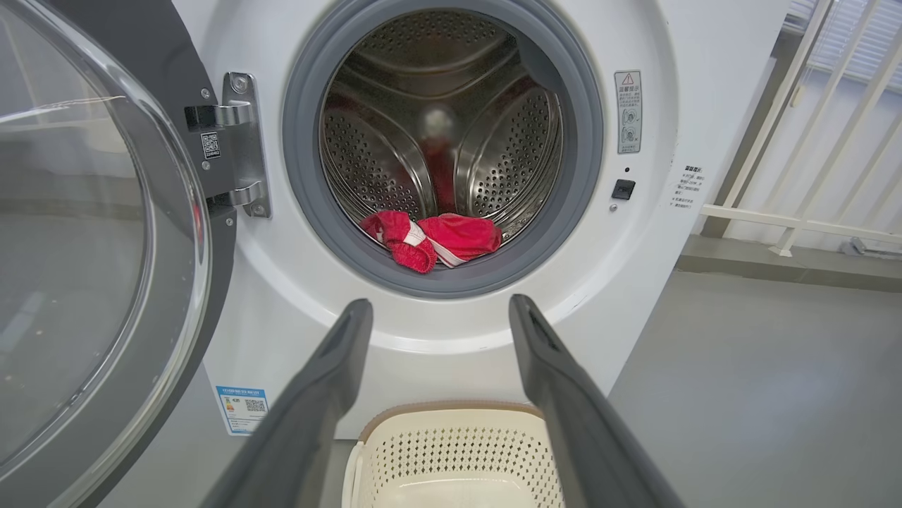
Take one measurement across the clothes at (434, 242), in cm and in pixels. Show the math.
Physical span ≈ 16.4 cm
Endpoints: (378, 241), (499, 245)
Span in the image = sqrt((499 - 378)^2 + (245 - 241)^2) = 121 px
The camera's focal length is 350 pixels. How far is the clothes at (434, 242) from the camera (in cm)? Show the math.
Distance from the camera = focal length * physical span / span in the image = 350 * 16.4 / 121 = 47.4 cm
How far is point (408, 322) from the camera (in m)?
0.446
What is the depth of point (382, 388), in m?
0.477
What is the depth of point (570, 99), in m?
0.331
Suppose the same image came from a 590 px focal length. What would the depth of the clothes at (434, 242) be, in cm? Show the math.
Distance from the camera = focal length * physical span / span in the image = 590 * 16.4 / 121 = 80.0 cm
